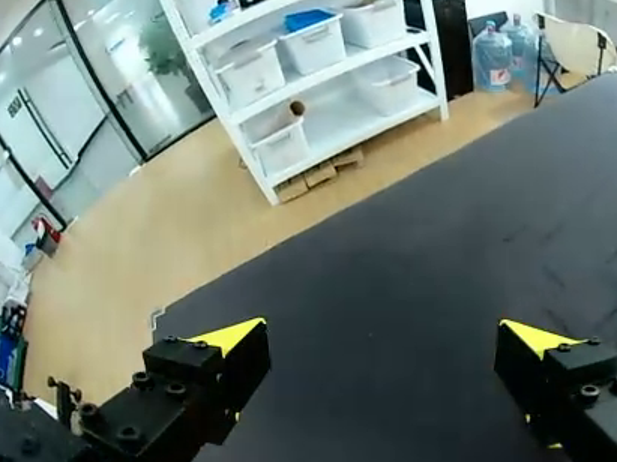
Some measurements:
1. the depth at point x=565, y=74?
53.6 inches
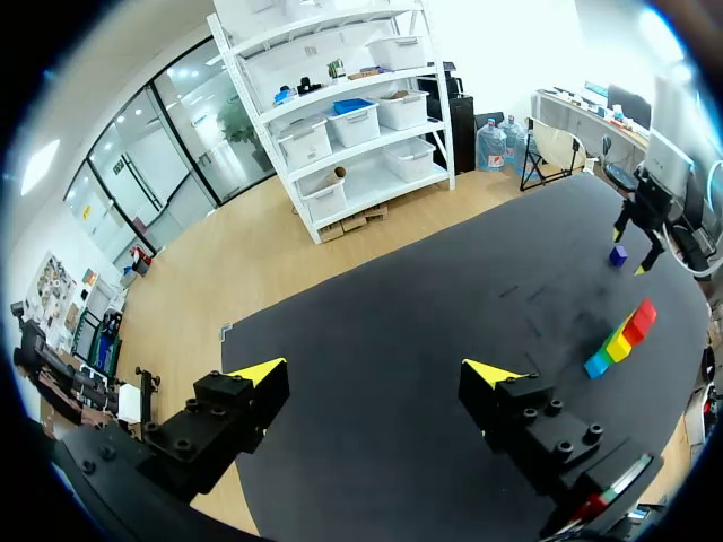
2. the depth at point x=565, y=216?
16.3 inches
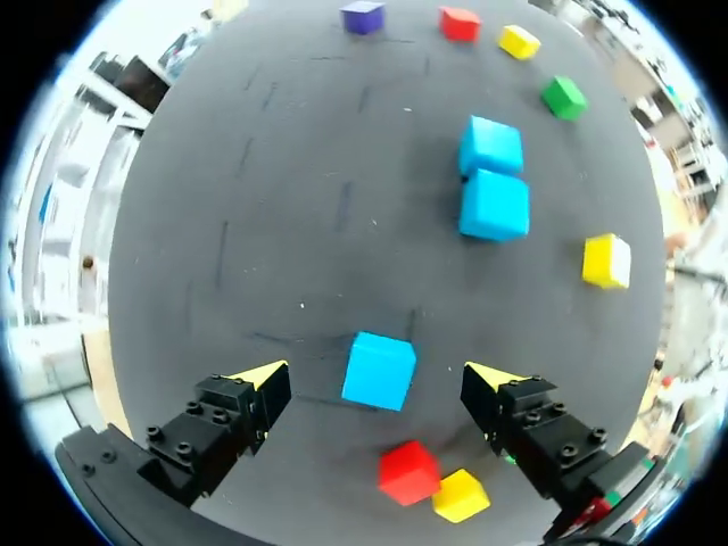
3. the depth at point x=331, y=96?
5.6 inches
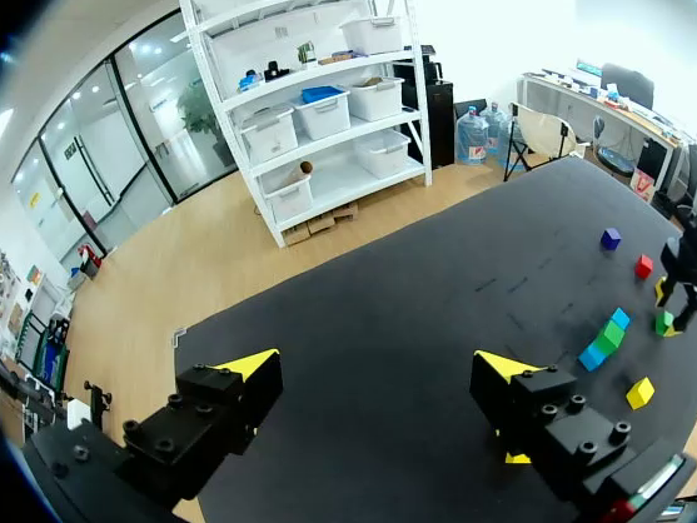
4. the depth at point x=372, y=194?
71.4 inches
